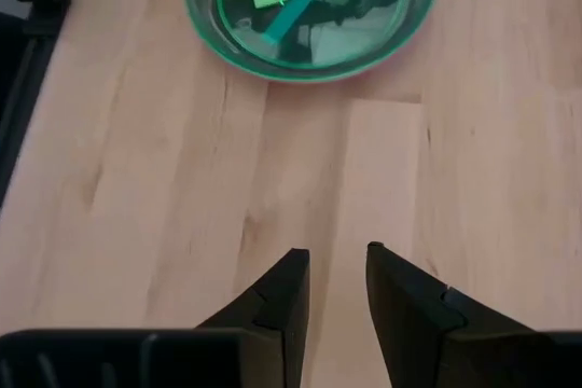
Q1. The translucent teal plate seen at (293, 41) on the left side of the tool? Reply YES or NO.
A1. YES

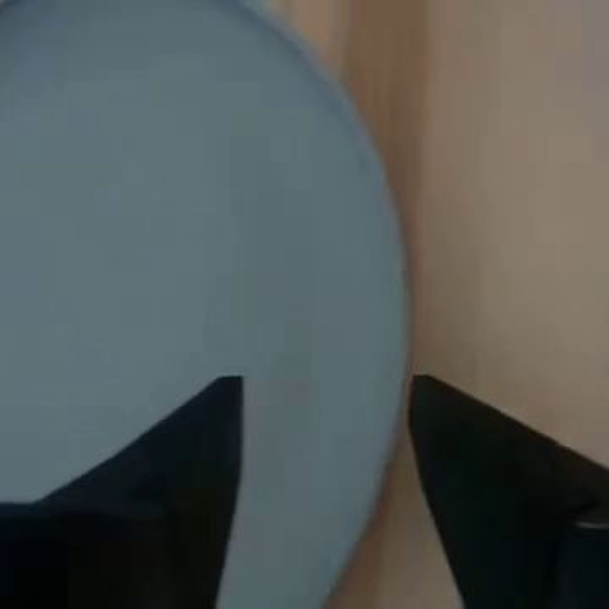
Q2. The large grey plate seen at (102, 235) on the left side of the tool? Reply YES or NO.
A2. YES

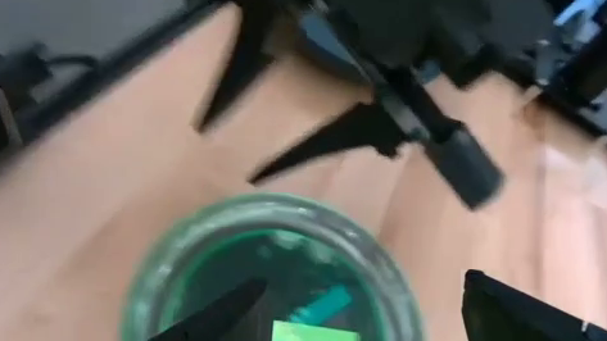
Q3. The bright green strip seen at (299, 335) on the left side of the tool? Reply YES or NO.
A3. YES

